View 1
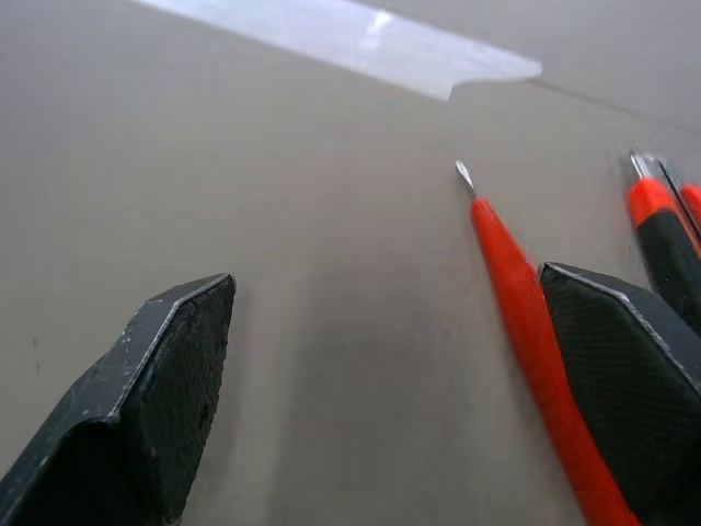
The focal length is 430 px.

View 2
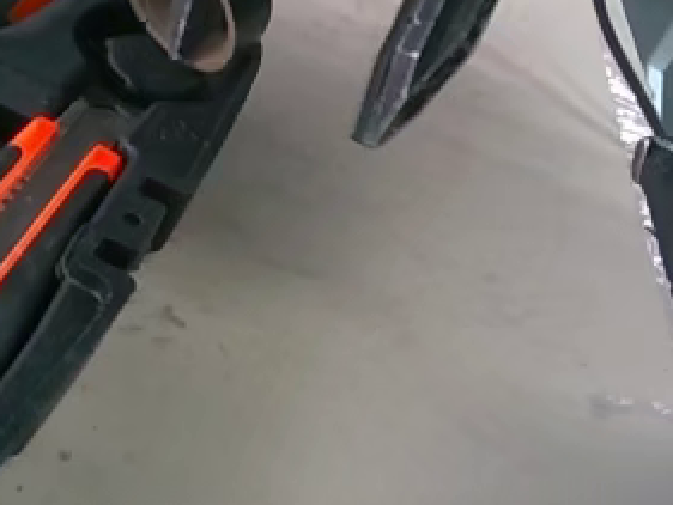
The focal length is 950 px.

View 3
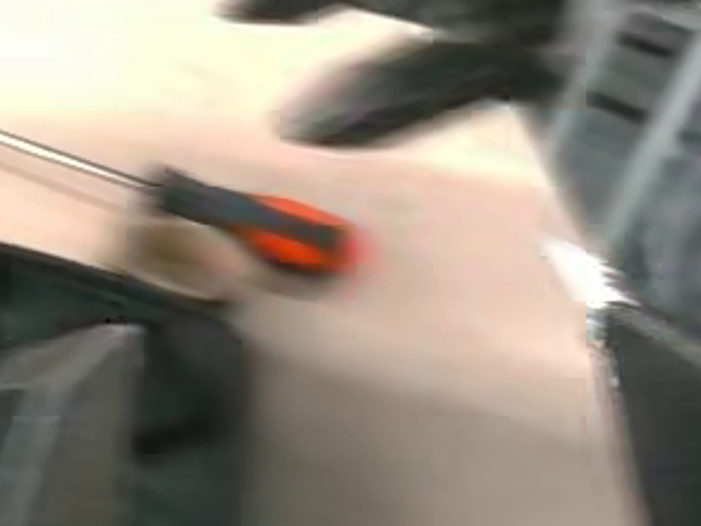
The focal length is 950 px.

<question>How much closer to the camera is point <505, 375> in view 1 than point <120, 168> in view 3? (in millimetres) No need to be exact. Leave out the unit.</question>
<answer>292</answer>
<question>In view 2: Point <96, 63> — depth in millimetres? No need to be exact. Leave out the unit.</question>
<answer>284</answer>
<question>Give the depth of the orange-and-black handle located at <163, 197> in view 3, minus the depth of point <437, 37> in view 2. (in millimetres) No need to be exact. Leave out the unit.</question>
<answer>107</answer>
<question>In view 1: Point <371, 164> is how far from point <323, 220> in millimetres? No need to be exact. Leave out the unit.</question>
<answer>30</answer>
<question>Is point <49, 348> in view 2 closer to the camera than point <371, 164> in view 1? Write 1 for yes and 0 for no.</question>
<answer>0</answer>
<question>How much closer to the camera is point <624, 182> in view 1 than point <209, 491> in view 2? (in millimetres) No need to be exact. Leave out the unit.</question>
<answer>57</answer>
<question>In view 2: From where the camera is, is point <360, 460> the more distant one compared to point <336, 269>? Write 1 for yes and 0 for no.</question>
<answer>0</answer>
